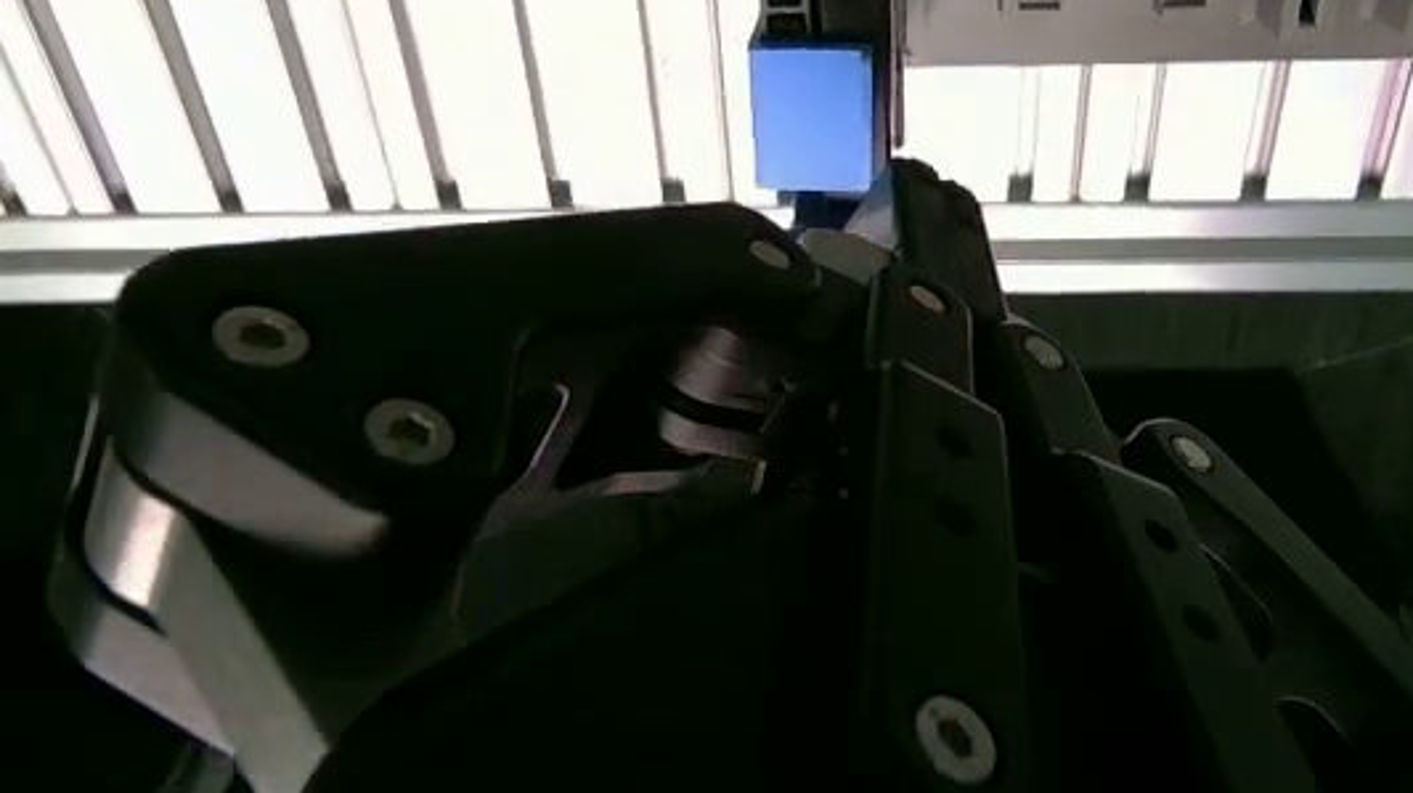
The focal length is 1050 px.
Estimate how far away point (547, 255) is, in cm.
9.7
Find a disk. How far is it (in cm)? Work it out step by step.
Location: (815, 112)
Edges: (812, 43), (812, 192)
Apparent size = 192 - 43 = 149 px
True size ~ 2.6 cm
Depth = focal length * true size / apparent size = 1050 * 2.6 / 149 = 18.3 cm
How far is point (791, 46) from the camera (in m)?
0.174
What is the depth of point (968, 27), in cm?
32.3
